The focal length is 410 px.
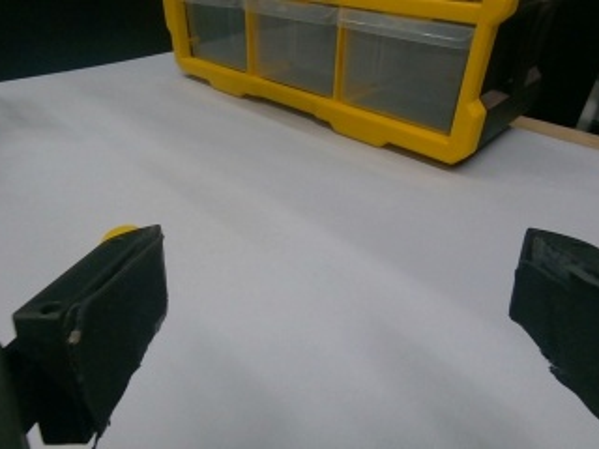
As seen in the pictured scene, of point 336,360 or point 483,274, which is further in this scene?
point 483,274

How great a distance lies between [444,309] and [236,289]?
0.11 metres

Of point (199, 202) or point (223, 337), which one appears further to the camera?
point (199, 202)

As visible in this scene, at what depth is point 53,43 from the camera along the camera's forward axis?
1.810 ft

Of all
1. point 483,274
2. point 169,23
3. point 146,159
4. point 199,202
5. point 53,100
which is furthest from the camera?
point 169,23

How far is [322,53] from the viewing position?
1.229ft

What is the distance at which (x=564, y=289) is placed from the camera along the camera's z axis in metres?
0.07

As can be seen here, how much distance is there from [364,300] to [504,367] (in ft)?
0.23

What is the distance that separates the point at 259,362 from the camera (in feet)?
0.59

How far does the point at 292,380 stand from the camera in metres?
0.17

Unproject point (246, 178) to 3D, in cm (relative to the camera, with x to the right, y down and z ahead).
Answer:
(-4.1, -3.6, 31.5)

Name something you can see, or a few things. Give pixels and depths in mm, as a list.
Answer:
- cabinet [341,64]: 365 mm

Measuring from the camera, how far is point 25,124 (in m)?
0.39

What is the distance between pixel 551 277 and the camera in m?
0.08

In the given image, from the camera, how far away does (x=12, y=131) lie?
1.240 ft

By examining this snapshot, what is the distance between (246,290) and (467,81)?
21.4 cm

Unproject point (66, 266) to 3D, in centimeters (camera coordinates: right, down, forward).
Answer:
(-13.2, 2.4, 22.9)

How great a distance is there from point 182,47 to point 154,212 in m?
0.32
